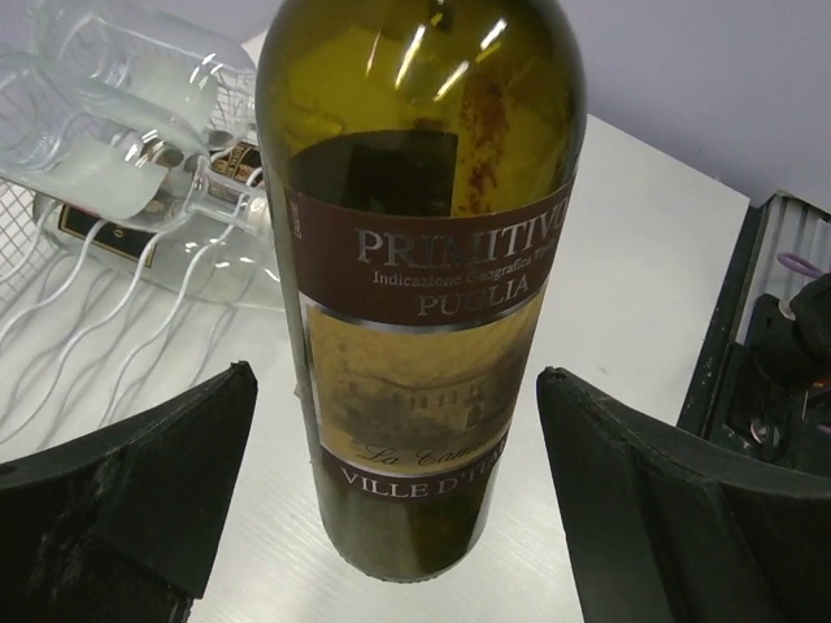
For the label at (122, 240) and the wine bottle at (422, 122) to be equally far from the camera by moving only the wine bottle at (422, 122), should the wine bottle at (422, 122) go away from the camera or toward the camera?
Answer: Away from the camera
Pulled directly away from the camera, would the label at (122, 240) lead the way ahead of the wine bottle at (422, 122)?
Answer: Yes
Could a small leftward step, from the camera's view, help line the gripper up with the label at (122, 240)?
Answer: Yes
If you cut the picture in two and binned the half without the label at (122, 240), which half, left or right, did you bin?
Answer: Right
